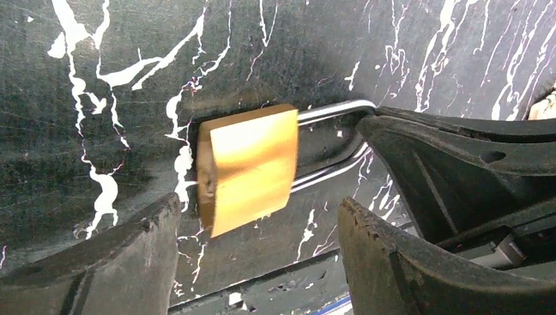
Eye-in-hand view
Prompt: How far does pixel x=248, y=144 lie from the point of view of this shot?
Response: 0.159 m

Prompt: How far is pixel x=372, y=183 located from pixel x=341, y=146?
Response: 0.058 m

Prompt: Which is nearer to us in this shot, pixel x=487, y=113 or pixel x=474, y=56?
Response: pixel x=474, y=56

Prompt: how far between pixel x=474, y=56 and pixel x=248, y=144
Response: 0.205 m

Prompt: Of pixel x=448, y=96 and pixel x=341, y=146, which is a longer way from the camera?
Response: pixel x=448, y=96

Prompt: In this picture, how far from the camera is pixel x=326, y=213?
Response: 0.251 m

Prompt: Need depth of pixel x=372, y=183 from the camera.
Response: 0.269 m

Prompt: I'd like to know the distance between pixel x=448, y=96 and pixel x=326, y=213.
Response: 0.127 m

